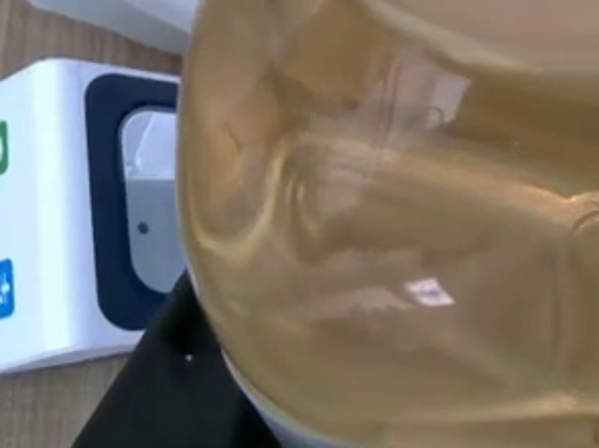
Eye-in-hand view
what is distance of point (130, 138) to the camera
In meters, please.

0.238

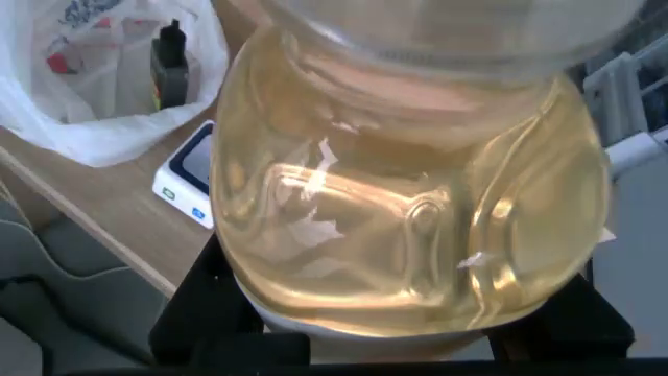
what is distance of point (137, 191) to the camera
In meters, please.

0.464

